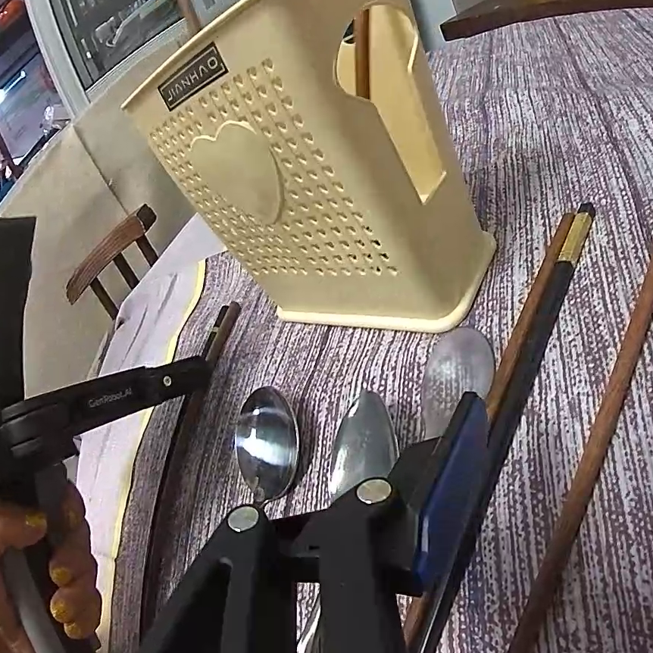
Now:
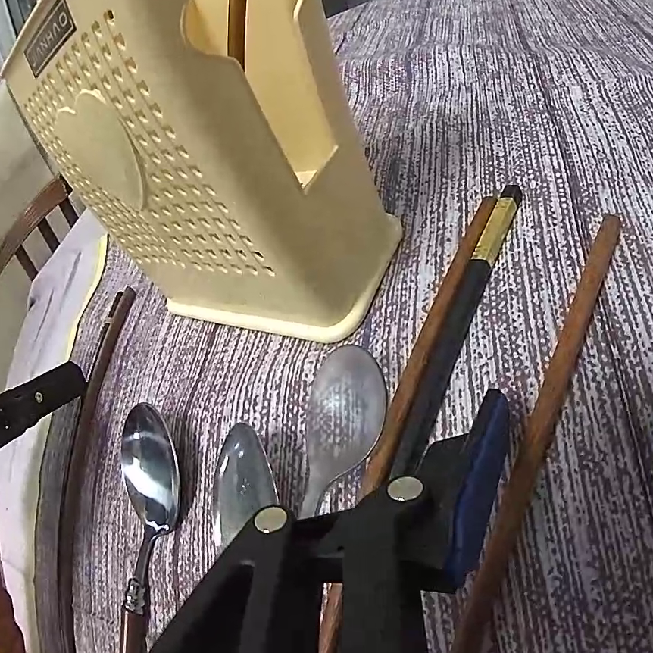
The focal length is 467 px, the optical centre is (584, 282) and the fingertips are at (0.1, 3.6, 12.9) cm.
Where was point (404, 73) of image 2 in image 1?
[480, 114]
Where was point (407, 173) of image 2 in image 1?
[495, 198]
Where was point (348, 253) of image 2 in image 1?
[456, 258]
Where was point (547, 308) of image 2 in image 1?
[621, 295]
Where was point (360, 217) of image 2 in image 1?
[465, 230]
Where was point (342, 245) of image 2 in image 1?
[452, 252]
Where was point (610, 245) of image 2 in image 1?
out of view
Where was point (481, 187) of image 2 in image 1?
[560, 206]
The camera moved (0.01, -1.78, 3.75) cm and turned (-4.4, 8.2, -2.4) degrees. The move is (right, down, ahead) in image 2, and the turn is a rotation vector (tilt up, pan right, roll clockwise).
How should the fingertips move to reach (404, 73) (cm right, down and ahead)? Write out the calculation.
Same point in image 1: (480, 114)
Lens distortion: too large to triangulate
Estimated depth ≈ 27.8 cm
Right of the camera ≈ -12.3 cm
Down from the camera ≈ -14.2 cm
From the fingertips = (right, down, depth) − fingertips = (-12.3, -14.2, 27.8) − (0.1, 3.6, 12.9) = (-12.4, -17.8, 14.9) cm
Would closing now pinch that exact spot? no
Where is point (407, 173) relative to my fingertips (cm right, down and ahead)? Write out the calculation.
Same point in image 1: (495, 198)
Lens distortion: too large to triangulate
Estimated depth ≈ 20.6 cm
Right of the camera ≈ -8.4 cm
Down from the camera ≈ -5.1 cm
From the fingertips = (right, down, depth) − fingertips = (-8.4, -5.1, 20.6) − (0.1, 3.6, 12.9) = (-8.5, -8.7, 7.7) cm
Would closing now pinch that exact spot? no
